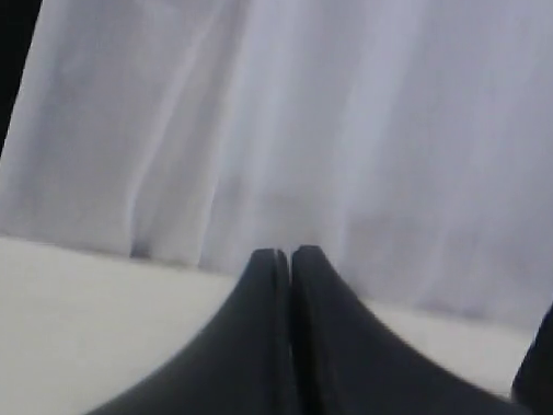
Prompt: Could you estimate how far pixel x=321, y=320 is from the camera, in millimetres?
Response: It's 85 mm away.

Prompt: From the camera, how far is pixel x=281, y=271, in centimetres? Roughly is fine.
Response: Its depth is about 10 cm.

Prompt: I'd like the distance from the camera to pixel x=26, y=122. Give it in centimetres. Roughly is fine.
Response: Roughly 62 cm from the viewpoint.

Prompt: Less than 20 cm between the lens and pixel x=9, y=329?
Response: No.

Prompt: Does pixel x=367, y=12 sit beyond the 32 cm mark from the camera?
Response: Yes.

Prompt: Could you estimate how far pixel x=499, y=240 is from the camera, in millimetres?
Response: About 767 mm from the camera.

